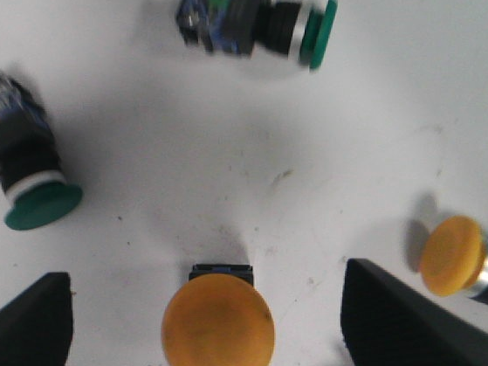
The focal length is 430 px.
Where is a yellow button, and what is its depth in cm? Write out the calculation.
Position in the image: (218, 323)
Edges: (161, 333), (273, 333)
Size in the image = 273 − 161 = 112 px
Real size ≈ 3.9 cm
Depth = focal length × real size ÷ size in the image = 430 × 3.9 ÷ 112 = 15.0 cm
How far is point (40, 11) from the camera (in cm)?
25.9
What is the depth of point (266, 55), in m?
0.244
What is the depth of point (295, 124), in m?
0.237
